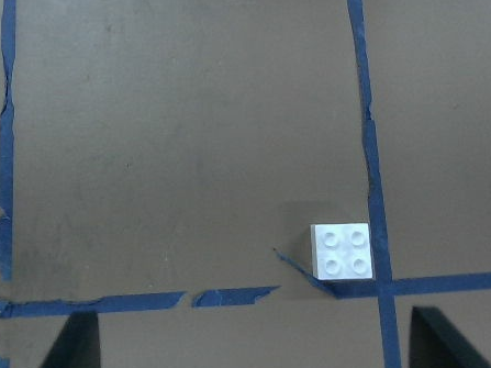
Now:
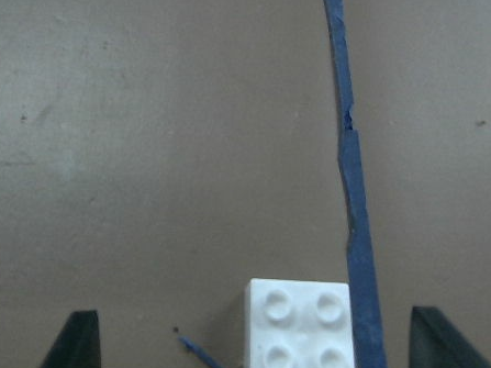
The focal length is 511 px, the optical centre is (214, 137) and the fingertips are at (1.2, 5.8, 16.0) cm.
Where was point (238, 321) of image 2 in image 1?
[307, 243]
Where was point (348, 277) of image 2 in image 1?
[368, 213]
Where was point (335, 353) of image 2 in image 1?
[361, 260]
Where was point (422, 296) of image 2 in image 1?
[412, 222]
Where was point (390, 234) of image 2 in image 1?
[394, 186]
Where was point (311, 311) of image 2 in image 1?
[348, 240]
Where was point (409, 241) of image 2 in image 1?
[406, 190]
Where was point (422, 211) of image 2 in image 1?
[415, 171]
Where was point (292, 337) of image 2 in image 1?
[339, 254]
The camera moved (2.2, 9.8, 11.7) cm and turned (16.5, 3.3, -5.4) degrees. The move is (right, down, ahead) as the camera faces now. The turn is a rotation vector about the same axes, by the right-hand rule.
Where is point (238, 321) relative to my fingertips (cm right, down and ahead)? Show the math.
In image 1: (307, 243)
Lens distortion: small
Without the rotation = (307, 243) rotated by (-16.5, -3.3, 5.4) degrees = (267, 417)
Parallax in y = 417 - 321 = 96 px
Pixels from centre = 417 - 137 = 280 px
Depth = (focal length × move down - pixels from centre × move ahead) / parallax = (511 × 9.8 - 280 × 11.7) / 96 = (5007.8 - 3276) / 96 = 1731.8 / 96 = 18.0 cm
Right of the camera = (x - centre x) × depth / focal length = (238 - 214) × 18.0 / 511 = 0.8 cm
Down from the camera = (y - centre y) × depth / focal length = (321 - 137) × 18.0 / 511 = 6.5 cm
From the fingertips = (right, down, depth) - fingertips = (0.8, 6.5, 18.0) - (1.2, 5.8, 16.0) = (-0.4, 0.7, 2.0) cm
Would the fingertips close on that exact spot? no
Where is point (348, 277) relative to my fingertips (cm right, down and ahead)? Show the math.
In image 1: (368, 213)
Lens distortion: small
Without the rotation = (368, 213) rotated by (-16.5, -3.3, 5.4) degrees = (333, 387)
Parallax in y = 387 - 277 = 110 px
Pixels from centre = 387 - 137 = 250 px
Depth = (focal length × move down - pixels from centre × move ahead) / parallax = (511 × 9.8 - 250 × 11.7) / 110 = (5007.8 - 2925) / 110 = 2082.8 / 110 = 18.9 cm
Right of the camera = (x - centre x) × depth / focal length = (348 - 214) × 18.9 / 511 = 5.0 cm
Down from the camera = (y - centre y) × depth / focal length = (277 - 137) × 18.9 / 511 = 5.2 cm
From the fingertips = (right, down, depth) - fingertips = (5.0, 5.2, 18.9) - (1.2, 5.8, 16.0) = (3.8, -0.6, 2.9) cm
Would the fingertips close on that exact spot? no
